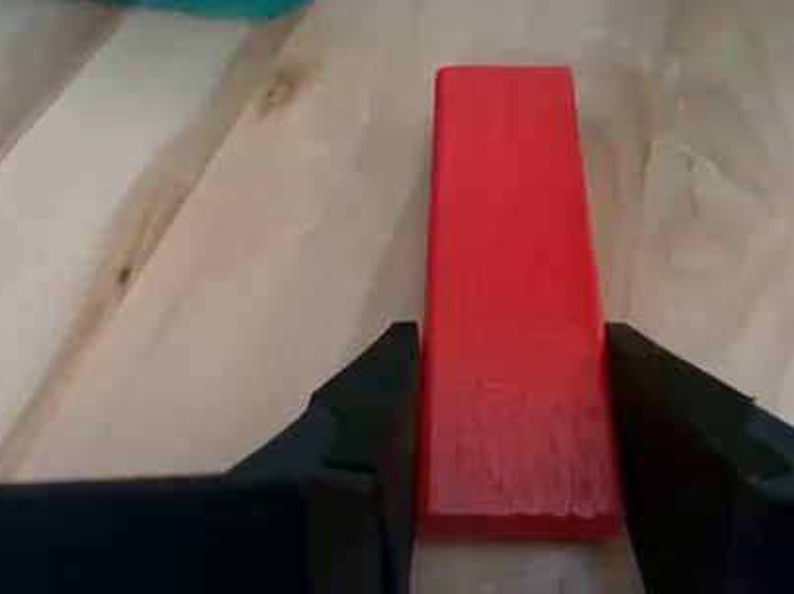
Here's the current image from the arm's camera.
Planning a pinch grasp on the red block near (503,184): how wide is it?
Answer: 2.7 centimeters
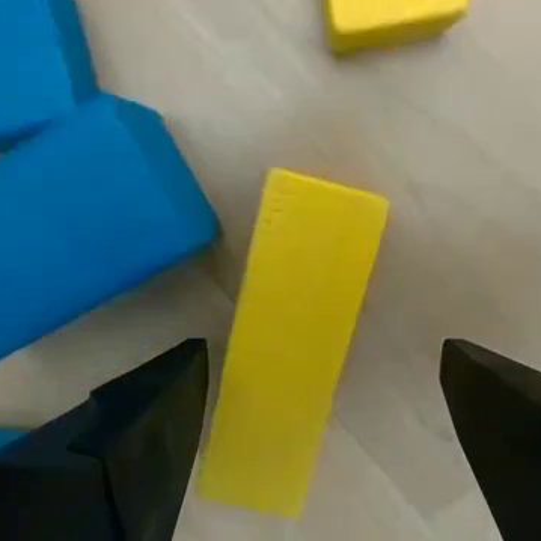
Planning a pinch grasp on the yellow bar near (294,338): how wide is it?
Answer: 2.5 centimeters
